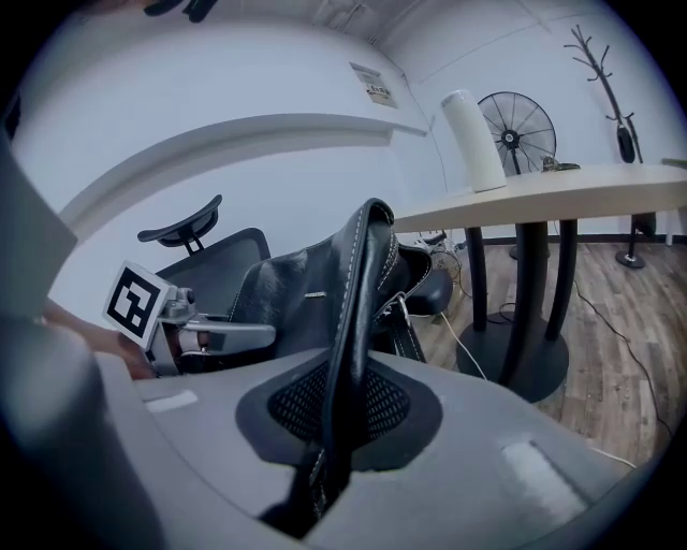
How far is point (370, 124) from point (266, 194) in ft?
3.224

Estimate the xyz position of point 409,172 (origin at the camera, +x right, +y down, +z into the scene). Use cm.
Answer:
(59.8, -92.5, 129.1)

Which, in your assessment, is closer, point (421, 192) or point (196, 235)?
point (196, 235)

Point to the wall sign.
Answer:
(371, 81)

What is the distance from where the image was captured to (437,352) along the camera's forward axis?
73.7 centimetres

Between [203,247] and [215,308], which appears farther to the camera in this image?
[203,247]

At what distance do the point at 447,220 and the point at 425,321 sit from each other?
0.988 m

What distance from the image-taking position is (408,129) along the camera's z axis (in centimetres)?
117.5

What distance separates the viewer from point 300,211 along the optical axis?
0.874 metres

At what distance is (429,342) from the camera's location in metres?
0.821

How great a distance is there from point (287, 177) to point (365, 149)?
2.290 feet

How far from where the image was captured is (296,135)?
31.95 inches

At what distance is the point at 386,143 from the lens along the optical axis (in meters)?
1.195

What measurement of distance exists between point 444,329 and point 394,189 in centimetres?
113.2

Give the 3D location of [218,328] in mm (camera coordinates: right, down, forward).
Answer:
(-127, 56, 135)

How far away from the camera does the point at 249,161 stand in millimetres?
698

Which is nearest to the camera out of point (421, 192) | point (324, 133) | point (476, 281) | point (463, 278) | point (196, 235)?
point (196, 235)

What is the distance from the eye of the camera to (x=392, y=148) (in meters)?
1.221
